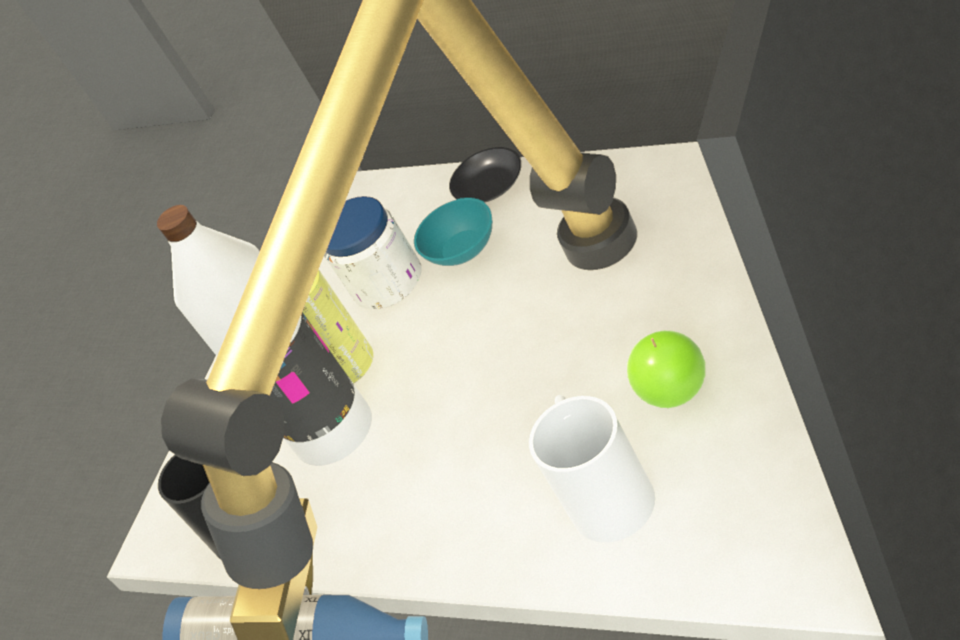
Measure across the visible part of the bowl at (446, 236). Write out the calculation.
Actual size: about 8.8 cm
Endpoints: (417, 251), (491, 215)
Size in pixels = sqrt((491 - 417)^2 + (251 - 215)^2) = 82 px
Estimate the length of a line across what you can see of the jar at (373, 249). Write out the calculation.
Actual size: about 8.0 cm
Endpoints: (337, 274), (401, 231)
Size in pixels = sqrt((401 - 337)^2 + (274 - 231)^2) = 77 px
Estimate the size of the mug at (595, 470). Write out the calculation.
Actual size: about 12.9 cm
Endpoints: (555, 404), (633, 533)
Size in pixels = sqrt((633 - 555)^2 + (533 - 404)^2) = 151 px
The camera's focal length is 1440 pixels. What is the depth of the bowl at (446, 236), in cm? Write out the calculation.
Distance = focal length * actual size / size in pixels = 1440 * 8.8 / 82 = 154.5 cm
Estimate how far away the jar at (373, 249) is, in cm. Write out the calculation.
Distance = focal length * actual size / size in pixels = 1440 * 8.0 / 77 = 149.6 cm
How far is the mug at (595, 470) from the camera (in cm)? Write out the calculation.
Distance = focal length * actual size / size in pixels = 1440 * 12.9 / 151 = 123.0 cm
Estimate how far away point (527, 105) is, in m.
1.296
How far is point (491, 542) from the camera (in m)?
1.278
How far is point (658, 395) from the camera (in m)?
1.263
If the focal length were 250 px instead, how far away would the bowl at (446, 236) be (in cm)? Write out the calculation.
Distance = focal length * actual size / size in pixels = 250 * 8.8 / 82 = 26.8 cm
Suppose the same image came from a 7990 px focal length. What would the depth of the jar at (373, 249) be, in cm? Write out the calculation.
Distance = focal length * actual size / size in pixels = 7990 * 8.0 / 77 = 830.1 cm
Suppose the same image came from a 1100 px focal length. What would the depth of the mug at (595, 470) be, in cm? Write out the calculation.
Distance = focal length * actual size / size in pixels = 1100 * 12.9 / 151 = 94.0 cm
